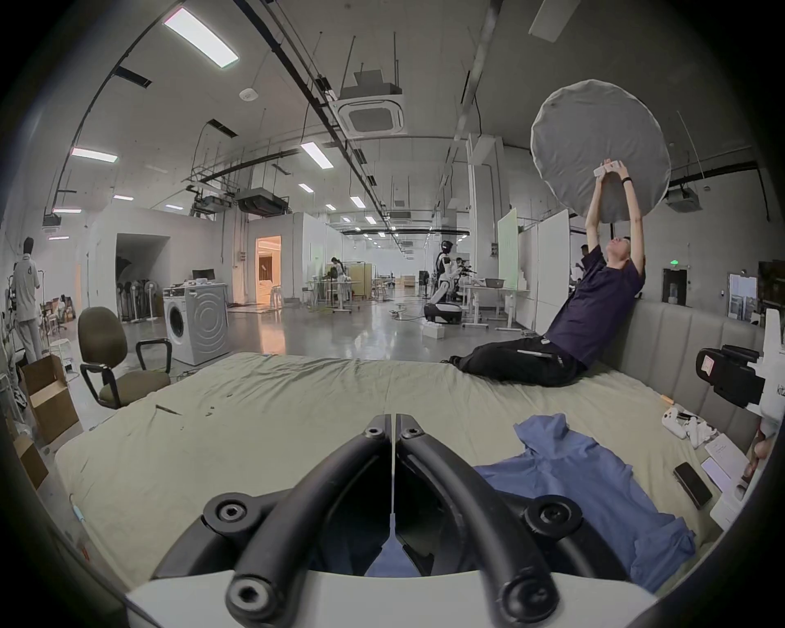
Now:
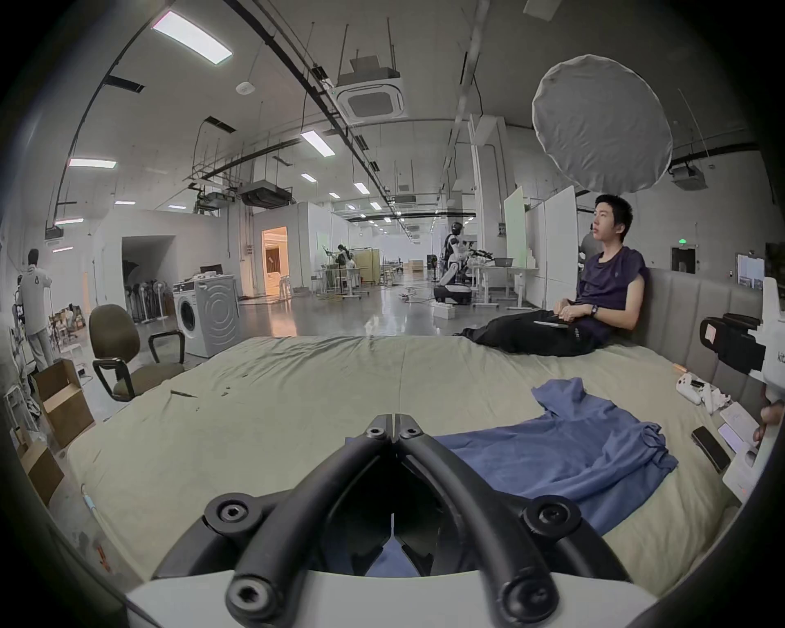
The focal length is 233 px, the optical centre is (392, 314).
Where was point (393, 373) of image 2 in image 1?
[377, 402]
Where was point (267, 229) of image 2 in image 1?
[261, 236]
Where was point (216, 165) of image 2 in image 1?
[215, 169]
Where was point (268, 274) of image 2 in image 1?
[260, 282]
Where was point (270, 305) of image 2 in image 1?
[260, 314]
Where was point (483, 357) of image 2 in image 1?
[468, 388]
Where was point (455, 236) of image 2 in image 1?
[446, 254]
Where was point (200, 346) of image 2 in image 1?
[187, 353]
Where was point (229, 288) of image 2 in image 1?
[219, 297]
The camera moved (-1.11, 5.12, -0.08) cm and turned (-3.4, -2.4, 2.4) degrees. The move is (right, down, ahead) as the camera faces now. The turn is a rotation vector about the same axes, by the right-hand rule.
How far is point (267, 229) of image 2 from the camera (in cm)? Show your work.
In image 1: (261, 236)
Lens distortion: too large to triangulate
Depth ≈ 661.6 cm
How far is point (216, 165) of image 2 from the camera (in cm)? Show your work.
In image 1: (215, 169)
Lens distortion: too large to triangulate
Depth ≈ 459.5 cm
